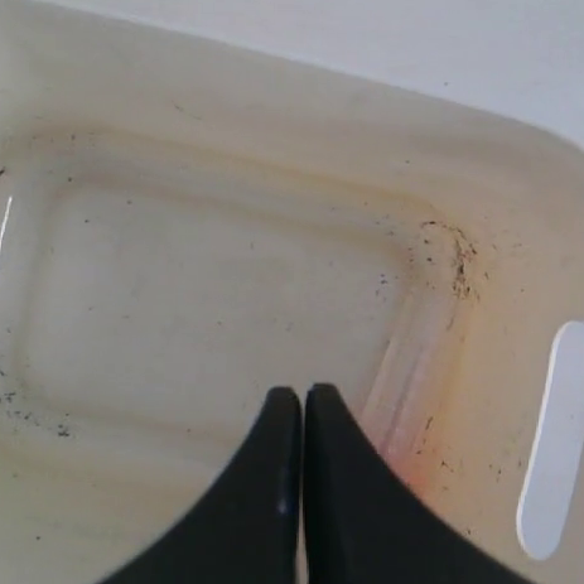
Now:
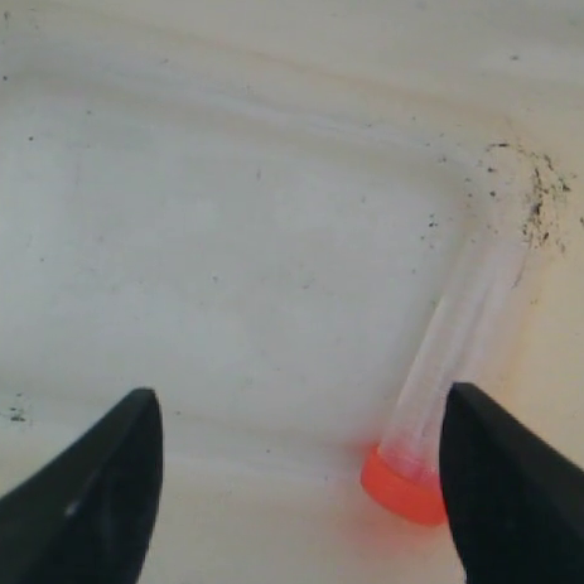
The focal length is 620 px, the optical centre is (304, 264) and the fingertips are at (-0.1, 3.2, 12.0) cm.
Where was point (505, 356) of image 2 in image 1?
[442, 381]
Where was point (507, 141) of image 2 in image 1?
[434, 220]
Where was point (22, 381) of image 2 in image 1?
[69, 404]
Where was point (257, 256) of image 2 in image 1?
[251, 306]
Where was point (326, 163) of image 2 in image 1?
[303, 237]
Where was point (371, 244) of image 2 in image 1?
[338, 296]
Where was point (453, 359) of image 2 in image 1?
[403, 384]
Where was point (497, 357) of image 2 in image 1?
[436, 382]
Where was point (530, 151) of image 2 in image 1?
[449, 226]
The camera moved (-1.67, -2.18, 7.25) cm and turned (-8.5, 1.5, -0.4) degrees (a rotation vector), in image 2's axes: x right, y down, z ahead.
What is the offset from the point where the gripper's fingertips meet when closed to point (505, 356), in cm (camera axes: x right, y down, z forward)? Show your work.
Same point in image 1: (442, 381)
Lens distortion: small
Corrected for the turn = (442, 381) rotated by (8.5, -1.5, 0.4) degrees = (422, 288)
Disparity in x = 422 − 505 = -83 px
Pixels from centre = 422 − 304 = 118 px
Depth = (focal length × move right − pixels from centre × move ahead) ÷ disparity = (620 × (-1.67) − 118 × 7.25) ÷ (-83) = (-1035.4 − 855.5) ÷ (-83) = -1890.9 ÷ (-83) = 22.8 cm
Right of the camera = (x − centre x) × depth ÷ focal length = (505 − 304) × 22.8 ÷ 620 = 7.4 cm
Down from the camera = (y − centre y) × depth ÷ focal length = (356 − 264) × 22.8 ÷ 620 = 3.4 cm
Offset = (right, down, depth) − fingertips = (7.4, 3.4, 22.8) − (-0.1, 3.2, 12.0) = (7.5, 0.2, 10.8) cm
Is that point where the fingertips would close? no
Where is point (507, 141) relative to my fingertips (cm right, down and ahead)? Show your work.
Same point in image 1: (434, 220)
Lens distortion: small
Corrected for the turn = (434, 220) rotated by (8.5, -1.5, 0.4) degrees = (420, 127)
Disparity in x = 420 − 507 = -87 px
Pixels from centre = 420 − 304 = 116 px
Depth = (focal length × move right − pixels from centre × move ahead) ÷ disparity = (620 × (-1.67) − 116 × 7.25) ÷ (-87) = (-1035.4 − 841) ÷ (-87) = -1876.4 ÷ (-87) = 21.6 cm
Right of the camera = (x − centre x) × depth ÷ focal length = (507 − 304) × 21.6 ÷ 620 = 7.1 cm
Down from the camera = (y − centre y) × depth ÷ focal length = (141 − 264) × 21.6 ÷ 620 = -4.3 cm
Offset = (right, down, depth) − fingertips = (7.1, -4.3, 21.6) − (-0.1, 3.2, 12.0) = (7.2, -7.5, 9.6) cm
Is that point where the fingertips would close? no
